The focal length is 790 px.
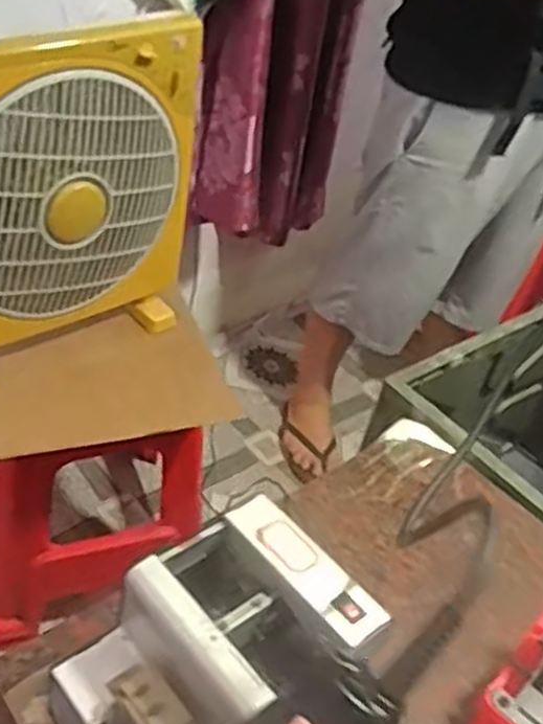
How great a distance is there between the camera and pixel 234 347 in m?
2.095

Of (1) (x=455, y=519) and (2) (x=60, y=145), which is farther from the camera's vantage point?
(2) (x=60, y=145)

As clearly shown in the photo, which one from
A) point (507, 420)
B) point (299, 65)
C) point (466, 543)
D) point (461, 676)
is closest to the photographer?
point (461, 676)

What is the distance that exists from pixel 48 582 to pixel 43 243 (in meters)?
0.575

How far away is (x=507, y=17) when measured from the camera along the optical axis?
4.235ft

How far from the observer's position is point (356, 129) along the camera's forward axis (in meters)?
1.980

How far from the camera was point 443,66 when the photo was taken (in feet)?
4.603

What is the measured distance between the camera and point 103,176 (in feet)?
3.113

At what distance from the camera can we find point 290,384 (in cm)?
205.9

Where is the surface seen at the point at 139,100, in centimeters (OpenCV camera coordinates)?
(-16.1, -31.9, 93.9)

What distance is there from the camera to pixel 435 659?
2.224ft

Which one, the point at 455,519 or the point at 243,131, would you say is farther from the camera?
the point at 243,131

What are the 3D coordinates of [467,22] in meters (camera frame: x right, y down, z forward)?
(0.315, -0.556, 1.323)

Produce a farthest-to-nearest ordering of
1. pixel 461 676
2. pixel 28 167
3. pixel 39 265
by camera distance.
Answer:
pixel 39 265
pixel 28 167
pixel 461 676

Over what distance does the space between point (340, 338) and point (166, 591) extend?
50.22 inches

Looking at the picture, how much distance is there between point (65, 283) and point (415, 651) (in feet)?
2.030

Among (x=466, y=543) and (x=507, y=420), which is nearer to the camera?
(x=466, y=543)

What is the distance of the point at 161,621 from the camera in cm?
49.4

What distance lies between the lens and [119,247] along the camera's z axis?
104.8 cm

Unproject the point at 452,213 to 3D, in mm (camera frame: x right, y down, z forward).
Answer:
(317, -266, 1452)

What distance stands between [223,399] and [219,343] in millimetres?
1015

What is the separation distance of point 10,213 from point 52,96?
0.481 ft

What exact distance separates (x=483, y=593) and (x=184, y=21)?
730 mm
